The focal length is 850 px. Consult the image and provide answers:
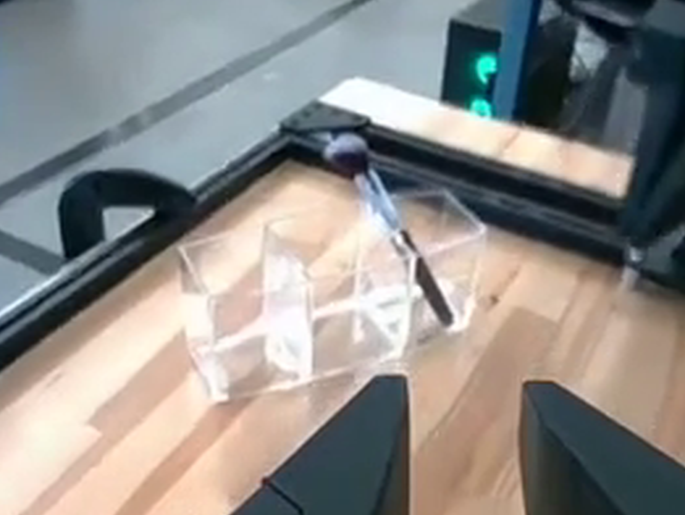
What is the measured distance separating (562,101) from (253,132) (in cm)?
101.3

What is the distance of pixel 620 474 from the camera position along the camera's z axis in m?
0.076

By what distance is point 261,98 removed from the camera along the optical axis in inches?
114.14

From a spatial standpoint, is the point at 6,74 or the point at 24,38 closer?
the point at 6,74

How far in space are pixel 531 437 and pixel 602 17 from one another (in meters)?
0.301

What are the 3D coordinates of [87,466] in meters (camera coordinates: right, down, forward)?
(-0.137, 0.114, 0.470)

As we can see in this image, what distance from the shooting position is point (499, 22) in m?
2.054

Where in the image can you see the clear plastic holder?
(326, 295)

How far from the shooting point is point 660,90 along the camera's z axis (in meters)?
0.306

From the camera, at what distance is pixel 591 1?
34.9 centimetres

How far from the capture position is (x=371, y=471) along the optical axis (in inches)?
3.01

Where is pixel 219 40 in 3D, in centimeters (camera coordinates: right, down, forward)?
(-46.3, -82.4, 330.0)

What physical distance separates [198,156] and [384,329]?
2.055 meters

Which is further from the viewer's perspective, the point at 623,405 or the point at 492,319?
the point at 492,319

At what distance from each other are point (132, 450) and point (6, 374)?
0.342ft

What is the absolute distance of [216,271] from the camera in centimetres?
61.9

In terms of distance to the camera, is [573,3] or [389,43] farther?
[389,43]

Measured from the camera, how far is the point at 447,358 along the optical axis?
1.816 ft
